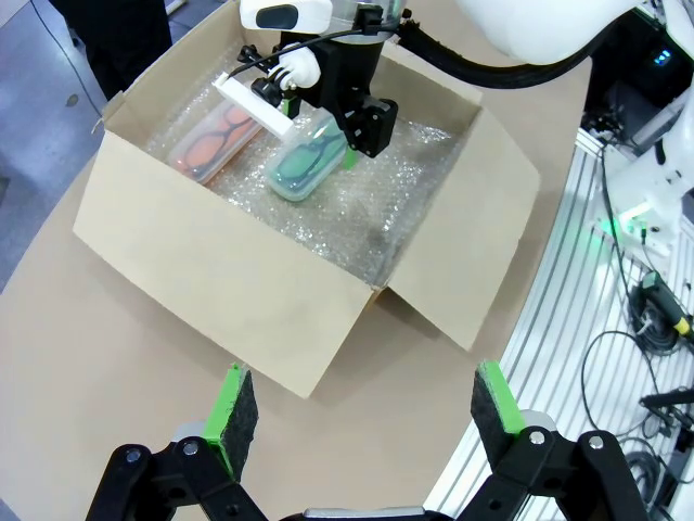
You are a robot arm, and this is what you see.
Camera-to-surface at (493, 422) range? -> About 11.2 cm.
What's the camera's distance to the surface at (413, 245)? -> About 34.5 cm.
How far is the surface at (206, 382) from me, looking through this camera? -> About 39.3 cm.
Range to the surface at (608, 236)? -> About 67.7 cm.
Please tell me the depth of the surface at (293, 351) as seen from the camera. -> About 35.9 cm.
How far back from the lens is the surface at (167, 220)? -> About 36.1 cm.
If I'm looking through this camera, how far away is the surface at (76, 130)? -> About 145.6 cm.
